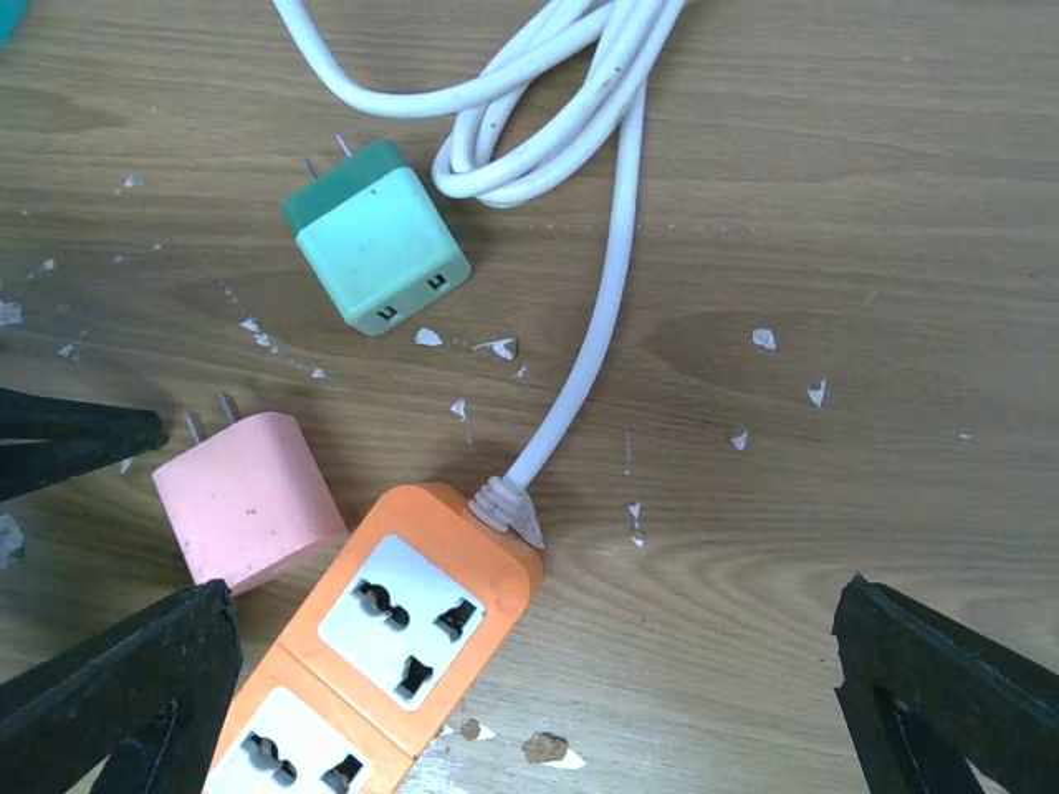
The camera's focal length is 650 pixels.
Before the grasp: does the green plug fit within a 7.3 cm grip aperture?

yep

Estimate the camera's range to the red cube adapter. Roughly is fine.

approximately 18 cm

